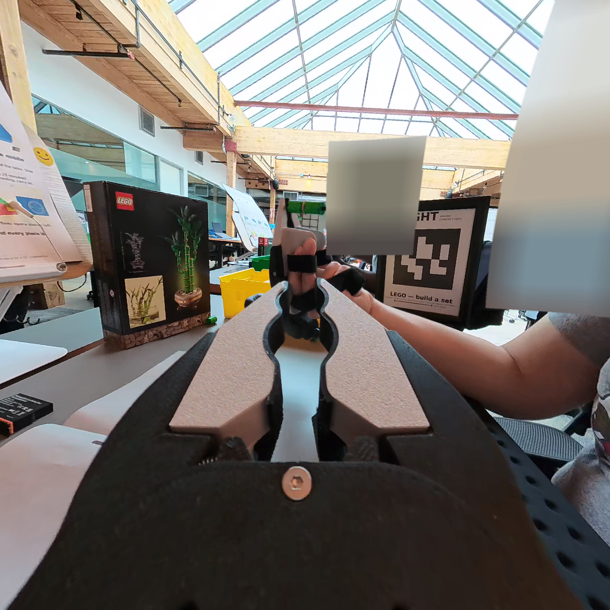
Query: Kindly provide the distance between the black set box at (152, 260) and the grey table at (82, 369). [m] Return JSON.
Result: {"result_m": 0.194}
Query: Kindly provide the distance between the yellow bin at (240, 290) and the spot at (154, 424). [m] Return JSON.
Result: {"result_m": 0.546}
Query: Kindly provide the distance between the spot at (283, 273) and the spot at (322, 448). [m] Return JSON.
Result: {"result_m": 0.206}
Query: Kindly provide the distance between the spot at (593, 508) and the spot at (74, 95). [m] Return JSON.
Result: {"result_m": 6.136}
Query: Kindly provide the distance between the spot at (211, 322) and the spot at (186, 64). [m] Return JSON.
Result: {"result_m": 5.524}
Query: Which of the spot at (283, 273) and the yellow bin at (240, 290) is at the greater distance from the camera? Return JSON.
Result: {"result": "yellow bin at (240, 290)"}
